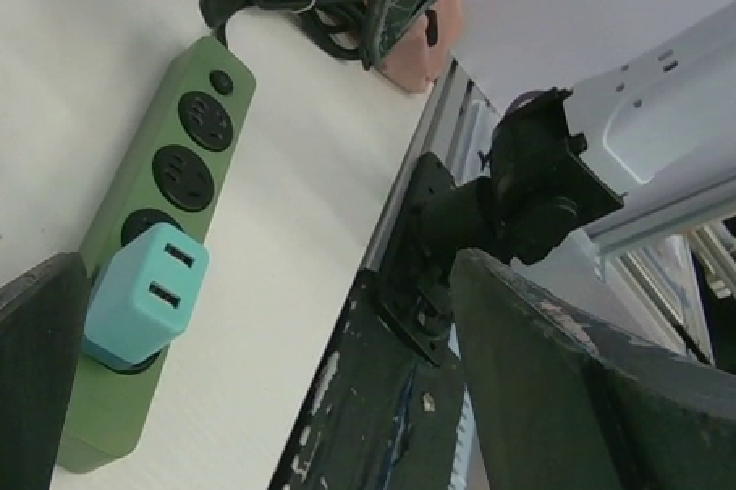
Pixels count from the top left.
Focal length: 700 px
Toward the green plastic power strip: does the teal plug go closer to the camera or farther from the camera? Farther.
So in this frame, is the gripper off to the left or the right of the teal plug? Right.
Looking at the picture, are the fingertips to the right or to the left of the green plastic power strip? Right.
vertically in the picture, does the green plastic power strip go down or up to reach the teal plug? Down.
